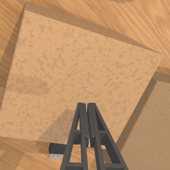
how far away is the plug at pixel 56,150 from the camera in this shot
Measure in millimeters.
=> 224 millimeters or so.
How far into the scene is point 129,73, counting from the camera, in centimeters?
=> Looks like 12.7 centimeters.
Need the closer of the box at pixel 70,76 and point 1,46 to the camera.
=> The closer one is the box at pixel 70,76.
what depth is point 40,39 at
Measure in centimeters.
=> Close to 9.9 centimeters.
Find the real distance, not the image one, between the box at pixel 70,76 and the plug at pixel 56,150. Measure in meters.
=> Estimated: 0.139 meters.
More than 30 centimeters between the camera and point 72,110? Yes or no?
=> No.
